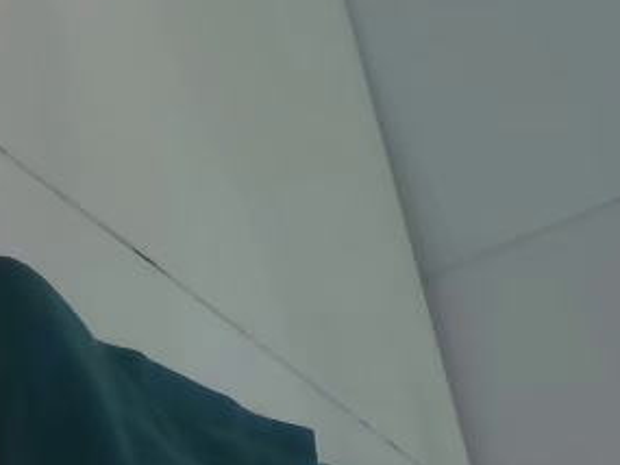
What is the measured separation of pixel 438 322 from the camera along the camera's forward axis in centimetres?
102.4

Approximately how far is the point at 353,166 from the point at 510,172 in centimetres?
14.2

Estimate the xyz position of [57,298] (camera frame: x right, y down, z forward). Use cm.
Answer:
(-8.0, 2.1, 42.0)

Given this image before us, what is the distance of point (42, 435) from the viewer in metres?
0.39

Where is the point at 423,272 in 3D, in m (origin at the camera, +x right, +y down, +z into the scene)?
(0.089, 0.032, 1.047)

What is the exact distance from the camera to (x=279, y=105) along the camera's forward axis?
0.85m

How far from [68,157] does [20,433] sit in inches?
6.55

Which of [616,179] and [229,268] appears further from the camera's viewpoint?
[616,179]

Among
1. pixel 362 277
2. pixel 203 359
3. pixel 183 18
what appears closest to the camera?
pixel 203 359

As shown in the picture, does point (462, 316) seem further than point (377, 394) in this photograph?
Yes

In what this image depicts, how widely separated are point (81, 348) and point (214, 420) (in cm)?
13.5

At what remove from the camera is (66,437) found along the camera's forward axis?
385 millimetres

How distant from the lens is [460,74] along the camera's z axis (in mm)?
1097

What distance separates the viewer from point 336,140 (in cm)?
96.1

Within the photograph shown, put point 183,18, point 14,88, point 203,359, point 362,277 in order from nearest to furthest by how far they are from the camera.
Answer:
point 14,88 → point 203,359 → point 183,18 → point 362,277

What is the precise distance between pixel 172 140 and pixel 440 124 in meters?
0.48

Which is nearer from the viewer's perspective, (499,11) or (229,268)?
(229,268)

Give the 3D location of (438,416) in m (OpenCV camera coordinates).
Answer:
(0.089, 0.128, 0.924)

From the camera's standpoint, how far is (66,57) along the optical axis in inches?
22.16

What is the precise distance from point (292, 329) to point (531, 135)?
0.41 meters

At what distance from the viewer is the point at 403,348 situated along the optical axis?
0.91 metres

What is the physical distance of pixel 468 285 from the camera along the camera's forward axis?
3.364 ft

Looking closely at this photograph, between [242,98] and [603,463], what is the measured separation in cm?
37.6
